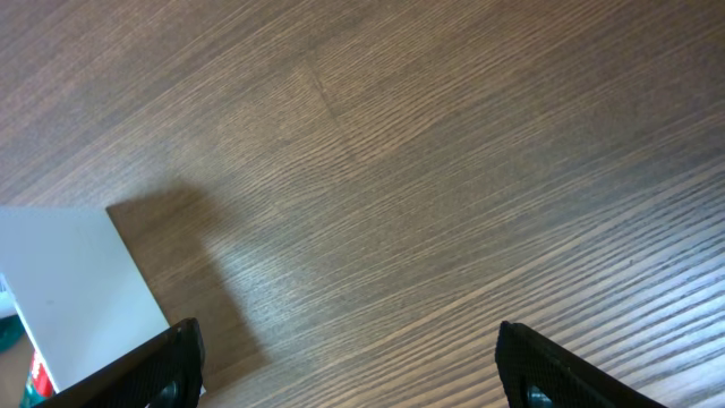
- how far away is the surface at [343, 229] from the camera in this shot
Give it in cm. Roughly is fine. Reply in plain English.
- Relative to the camera, the surface at [343, 229] sits at a depth of 29cm.
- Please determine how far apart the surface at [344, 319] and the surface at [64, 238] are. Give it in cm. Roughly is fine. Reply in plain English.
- The distance from the surface at [344, 319] to the surface at [64, 238] is 22cm.
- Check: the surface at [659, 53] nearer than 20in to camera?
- Yes.
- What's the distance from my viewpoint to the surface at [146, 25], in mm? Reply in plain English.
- From where the picture was taken, the surface at [146, 25] is about 326mm away.
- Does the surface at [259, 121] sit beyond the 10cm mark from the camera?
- Yes.
